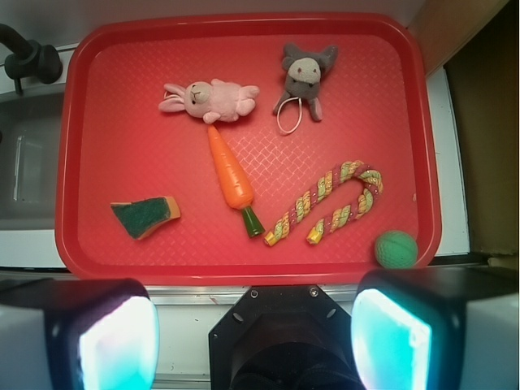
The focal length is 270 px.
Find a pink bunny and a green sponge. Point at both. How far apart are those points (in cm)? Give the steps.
Pink bunny: at (210, 99), depth ≈ 28.0 cm
Green sponge: at (145, 217), depth ≈ 27.0 cm
Gap across the image ≈ 13.9 cm
Depth gap = 28.0 − 27.0 = 1.0 cm
Straight-line distance = √(gap across the image² + depth gap²) = √(13.9² + 1.0²) = 13.9 cm
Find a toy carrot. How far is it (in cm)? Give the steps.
Position in the image: (231, 174)
Edges: (214, 126), (254, 236)
Apparent size = √((254 − 214)² + (236 − 126)²) = 117 px
Physical size ≈ 12.8 cm
Distance = focal length × physical size ÷ apparent size = 270 × 12.8 ÷ 117 = 29.5 cm
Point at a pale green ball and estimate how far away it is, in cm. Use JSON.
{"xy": [396, 249], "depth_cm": 26.2}
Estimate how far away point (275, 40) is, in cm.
31.8
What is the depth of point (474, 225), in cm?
28.5
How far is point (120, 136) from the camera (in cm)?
31.5
